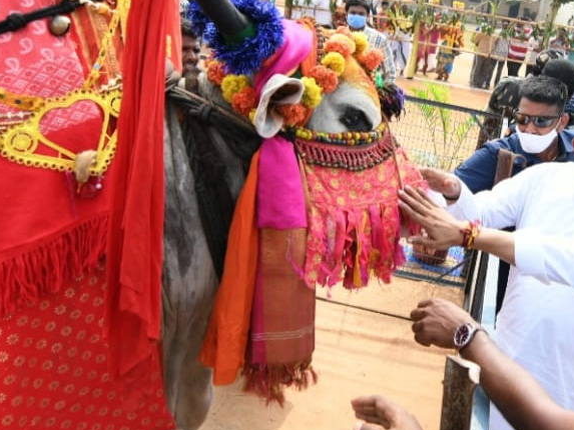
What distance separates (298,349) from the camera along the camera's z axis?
7.63 feet

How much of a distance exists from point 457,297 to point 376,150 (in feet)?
18.5

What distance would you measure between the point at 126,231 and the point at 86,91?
50 cm

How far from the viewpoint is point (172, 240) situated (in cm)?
230

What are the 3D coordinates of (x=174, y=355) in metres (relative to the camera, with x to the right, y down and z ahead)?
(-0.39, 0.49, 2.41)

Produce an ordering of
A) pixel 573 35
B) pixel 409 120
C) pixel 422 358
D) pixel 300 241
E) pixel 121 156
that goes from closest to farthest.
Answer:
pixel 121 156, pixel 300 241, pixel 422 358, pixel 409 120, pixel 573 35

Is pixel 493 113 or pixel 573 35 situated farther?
pixel 573 35

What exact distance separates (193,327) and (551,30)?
22.4 m

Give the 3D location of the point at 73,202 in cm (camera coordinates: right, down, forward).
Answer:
(-62, -4, 203)

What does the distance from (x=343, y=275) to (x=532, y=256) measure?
1.00m

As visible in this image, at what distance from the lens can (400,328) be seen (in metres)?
6.88

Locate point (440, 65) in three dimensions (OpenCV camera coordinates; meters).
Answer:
(5.80, -5.65, 25.71)

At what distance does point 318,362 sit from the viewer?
6047 mm

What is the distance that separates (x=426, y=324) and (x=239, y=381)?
304cm

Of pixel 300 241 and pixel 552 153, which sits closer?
pixel 300 241

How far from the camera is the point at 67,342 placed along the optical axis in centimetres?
206

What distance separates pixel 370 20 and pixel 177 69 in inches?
716

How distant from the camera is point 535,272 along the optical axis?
2.91 meters

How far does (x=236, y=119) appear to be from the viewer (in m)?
2.30

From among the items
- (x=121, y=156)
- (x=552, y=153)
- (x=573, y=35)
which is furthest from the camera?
(x=573, y=35)

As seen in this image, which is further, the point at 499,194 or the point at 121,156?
the point at 499,194

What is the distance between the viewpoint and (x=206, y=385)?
103 inches

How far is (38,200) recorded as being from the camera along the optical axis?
6.45 feet
